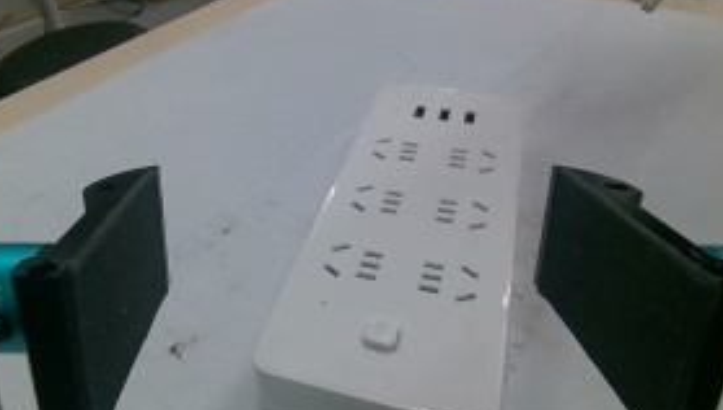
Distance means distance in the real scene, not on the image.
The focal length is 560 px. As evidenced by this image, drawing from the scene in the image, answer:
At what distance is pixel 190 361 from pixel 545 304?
15.7 cm

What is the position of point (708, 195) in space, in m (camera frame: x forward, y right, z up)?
(0.316, 0.182, 0.005)

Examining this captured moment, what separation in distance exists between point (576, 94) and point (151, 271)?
1.204 ft

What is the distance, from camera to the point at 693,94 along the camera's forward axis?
39.8 cm

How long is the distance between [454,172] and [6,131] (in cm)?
31.3

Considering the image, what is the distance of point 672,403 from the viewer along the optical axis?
80 millimetres

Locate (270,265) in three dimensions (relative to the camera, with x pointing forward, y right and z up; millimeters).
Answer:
(276, -45, -30)

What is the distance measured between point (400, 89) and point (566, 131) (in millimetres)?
108

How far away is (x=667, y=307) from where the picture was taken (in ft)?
0.264

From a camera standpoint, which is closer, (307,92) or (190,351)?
(190,351)

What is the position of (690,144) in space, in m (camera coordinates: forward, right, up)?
(0.354, 0.194, 0.036)

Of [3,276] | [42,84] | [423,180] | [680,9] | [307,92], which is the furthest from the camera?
[680,9]

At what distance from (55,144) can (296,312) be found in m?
0.249

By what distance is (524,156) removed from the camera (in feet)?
1.131

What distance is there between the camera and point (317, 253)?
0.240 metres

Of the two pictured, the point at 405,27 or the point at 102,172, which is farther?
the point at 405,27

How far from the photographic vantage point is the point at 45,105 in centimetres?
40.5

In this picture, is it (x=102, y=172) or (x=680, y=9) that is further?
(x=680, y=9)

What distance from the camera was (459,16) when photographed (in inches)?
19.99

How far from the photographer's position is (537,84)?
41.2 cm

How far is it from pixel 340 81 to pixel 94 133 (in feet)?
0.591

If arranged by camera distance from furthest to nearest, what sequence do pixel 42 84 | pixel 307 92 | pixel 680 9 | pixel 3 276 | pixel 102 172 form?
pixel 680 9
pixel 42 84
pixel 307 92
pixel 102 172
pixel 3 276

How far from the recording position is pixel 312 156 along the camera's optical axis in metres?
0.346
